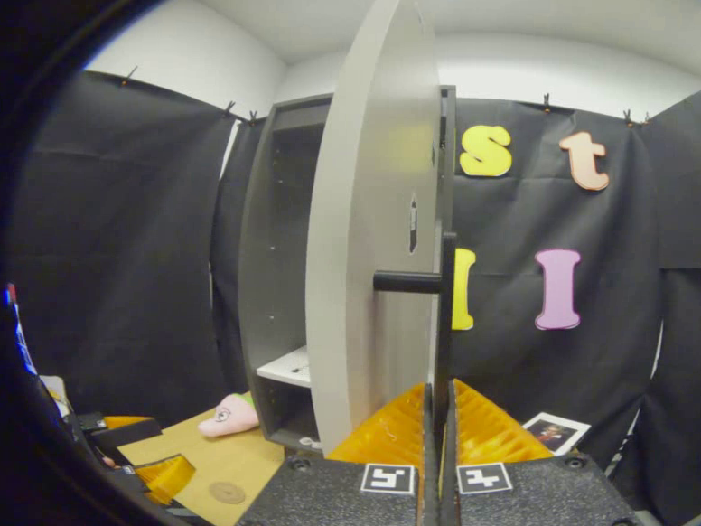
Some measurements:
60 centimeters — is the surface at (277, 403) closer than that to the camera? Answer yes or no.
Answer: yes
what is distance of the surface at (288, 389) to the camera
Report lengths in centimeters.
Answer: 48.0 centimeters
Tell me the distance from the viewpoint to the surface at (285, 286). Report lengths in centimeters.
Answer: 49.7 centimeters
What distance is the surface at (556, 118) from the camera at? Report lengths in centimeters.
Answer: 73.7 centimeters
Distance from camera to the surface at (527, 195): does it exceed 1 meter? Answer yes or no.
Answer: no
